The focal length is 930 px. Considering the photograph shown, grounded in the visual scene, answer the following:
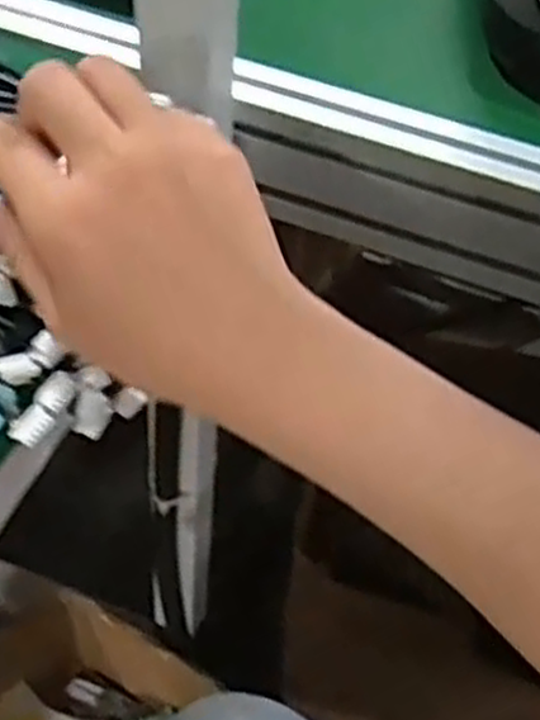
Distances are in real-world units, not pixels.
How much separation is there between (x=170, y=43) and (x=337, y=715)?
0.76 metres

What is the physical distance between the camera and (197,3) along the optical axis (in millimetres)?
435

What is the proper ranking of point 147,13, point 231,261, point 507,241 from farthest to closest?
point 507,241
point 147,13
point 231,261

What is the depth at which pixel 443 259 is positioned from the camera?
0.55 meters

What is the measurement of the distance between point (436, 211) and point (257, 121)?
0.12m

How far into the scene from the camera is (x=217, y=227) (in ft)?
0.98

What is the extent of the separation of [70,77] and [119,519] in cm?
80.8

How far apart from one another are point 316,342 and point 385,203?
0.867 ft

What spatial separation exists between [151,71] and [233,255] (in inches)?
8.12

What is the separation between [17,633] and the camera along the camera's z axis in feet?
3.19

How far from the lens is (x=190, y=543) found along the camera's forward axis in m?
0.84

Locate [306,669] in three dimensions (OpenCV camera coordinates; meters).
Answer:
(0.038, 0.308, 0.973)

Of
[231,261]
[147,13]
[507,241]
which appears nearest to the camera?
[231,261]

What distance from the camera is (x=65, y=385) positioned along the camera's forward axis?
37.7 centimetres

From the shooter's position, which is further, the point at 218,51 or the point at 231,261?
the point at 218,51

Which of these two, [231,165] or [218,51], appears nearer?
[231,165]

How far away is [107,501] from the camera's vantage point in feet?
3.49

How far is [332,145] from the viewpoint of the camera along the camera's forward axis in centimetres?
52.9

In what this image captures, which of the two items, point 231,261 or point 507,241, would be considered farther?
point 507,241

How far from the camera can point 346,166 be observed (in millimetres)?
536

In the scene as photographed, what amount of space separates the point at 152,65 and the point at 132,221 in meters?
0.20

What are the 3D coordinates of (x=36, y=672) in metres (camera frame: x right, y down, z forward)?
(-0.239, 0.317, 1.012)

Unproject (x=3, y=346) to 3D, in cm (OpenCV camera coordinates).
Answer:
(-10.9, -0.6, 38.8)
